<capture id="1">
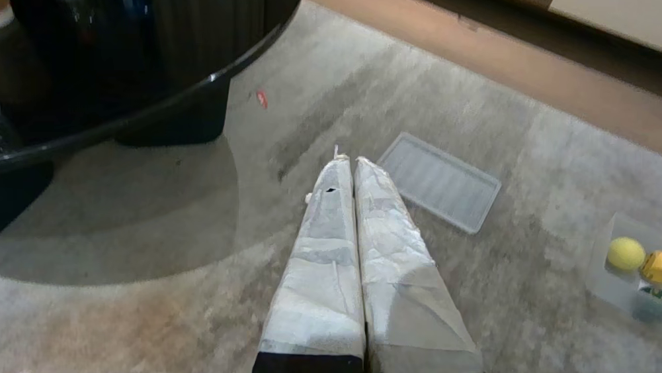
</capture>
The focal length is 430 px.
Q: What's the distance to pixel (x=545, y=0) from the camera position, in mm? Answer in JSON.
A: {"result_mm": 1436}
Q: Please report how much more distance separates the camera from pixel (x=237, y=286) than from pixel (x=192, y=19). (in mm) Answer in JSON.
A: {"result_mm": 241}
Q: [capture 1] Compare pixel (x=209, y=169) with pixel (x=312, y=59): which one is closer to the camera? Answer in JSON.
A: {"result": "pixel (x=209, y=169)"}
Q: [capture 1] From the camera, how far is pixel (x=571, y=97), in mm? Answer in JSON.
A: {"result_mm": 1322}
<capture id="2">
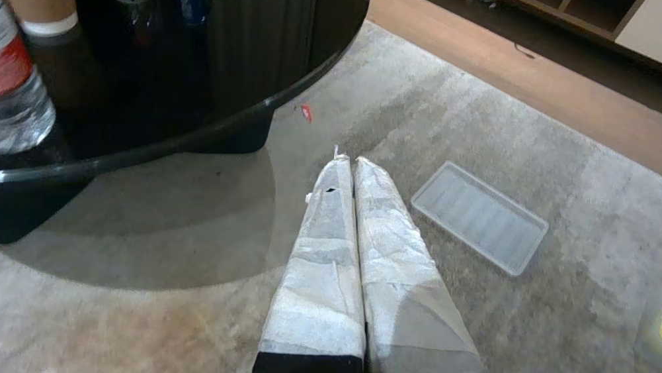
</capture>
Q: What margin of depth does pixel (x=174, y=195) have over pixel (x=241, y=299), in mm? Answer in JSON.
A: {"result_mm": 123}
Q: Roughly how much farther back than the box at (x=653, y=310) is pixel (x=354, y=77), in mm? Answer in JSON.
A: {"result_mm": 402}
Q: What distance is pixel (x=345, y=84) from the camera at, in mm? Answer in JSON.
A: {"result_mm": 1208}
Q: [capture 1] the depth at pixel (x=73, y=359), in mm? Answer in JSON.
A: {"result_mm": 654}
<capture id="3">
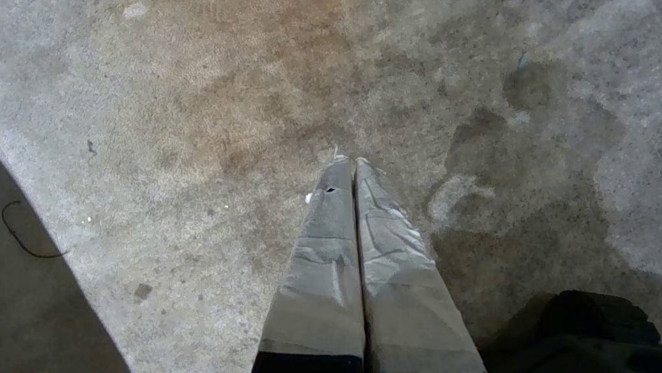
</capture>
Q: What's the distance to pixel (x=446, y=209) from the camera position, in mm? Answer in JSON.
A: {"result_mm": 535}
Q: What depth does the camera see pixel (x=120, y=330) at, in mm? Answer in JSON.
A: {"result_mm": 538}
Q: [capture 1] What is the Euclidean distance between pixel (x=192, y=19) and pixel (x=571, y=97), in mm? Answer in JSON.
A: {"result_mm": 1197}
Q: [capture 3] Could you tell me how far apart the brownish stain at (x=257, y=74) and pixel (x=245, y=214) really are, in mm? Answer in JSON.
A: {"result_mm": 170}
